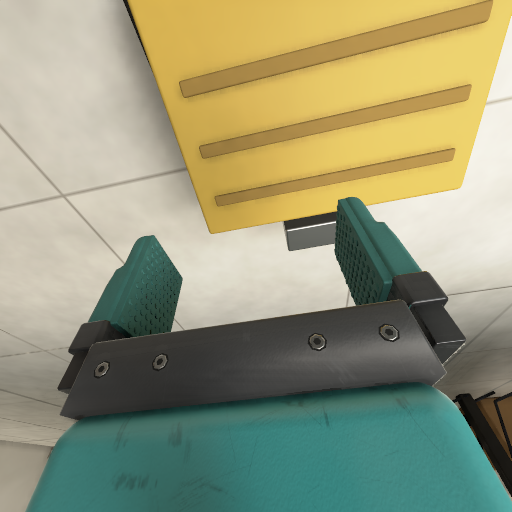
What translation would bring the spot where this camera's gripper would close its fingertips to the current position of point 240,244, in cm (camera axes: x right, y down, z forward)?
(-2.9, -1.7, 35.0)

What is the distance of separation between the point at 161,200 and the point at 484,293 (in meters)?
0.87

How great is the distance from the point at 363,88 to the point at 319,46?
0.164 ft

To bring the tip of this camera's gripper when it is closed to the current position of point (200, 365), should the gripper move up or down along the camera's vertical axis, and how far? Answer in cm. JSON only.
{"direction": "down", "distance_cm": 3.6}

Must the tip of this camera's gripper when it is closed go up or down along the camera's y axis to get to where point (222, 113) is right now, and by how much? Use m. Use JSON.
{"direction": "up", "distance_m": 0.120}

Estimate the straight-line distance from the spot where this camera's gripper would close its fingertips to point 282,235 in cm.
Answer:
34.4

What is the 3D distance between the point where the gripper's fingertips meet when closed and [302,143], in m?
0.14

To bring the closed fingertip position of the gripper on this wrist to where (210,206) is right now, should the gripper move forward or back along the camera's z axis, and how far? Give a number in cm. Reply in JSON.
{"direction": "forward", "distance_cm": 12.5}

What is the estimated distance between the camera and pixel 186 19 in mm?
174

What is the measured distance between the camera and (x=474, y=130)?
0.708 ft

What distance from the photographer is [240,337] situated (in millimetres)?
65

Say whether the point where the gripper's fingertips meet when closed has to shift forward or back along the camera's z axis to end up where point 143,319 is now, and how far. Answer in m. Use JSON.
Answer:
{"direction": "back", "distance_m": 0.029}

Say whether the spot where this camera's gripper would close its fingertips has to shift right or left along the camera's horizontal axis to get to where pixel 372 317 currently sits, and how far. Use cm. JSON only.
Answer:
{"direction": "right", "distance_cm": 3.4}

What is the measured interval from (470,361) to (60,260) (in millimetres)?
1570

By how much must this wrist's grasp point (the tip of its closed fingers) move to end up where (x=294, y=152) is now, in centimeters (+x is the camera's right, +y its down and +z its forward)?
(4.1, -9.4, 9.5)

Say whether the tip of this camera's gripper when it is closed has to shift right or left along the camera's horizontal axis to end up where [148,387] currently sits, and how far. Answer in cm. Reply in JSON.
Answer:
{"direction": "left", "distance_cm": 2.4}

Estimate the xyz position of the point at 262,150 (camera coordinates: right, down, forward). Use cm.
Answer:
(0.6, -10.2, 22.5)

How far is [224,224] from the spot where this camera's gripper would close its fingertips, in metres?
0.14

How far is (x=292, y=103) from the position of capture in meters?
0.20

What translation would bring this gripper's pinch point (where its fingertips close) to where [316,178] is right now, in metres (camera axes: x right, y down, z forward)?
(0.065, -0.072, 0.105)
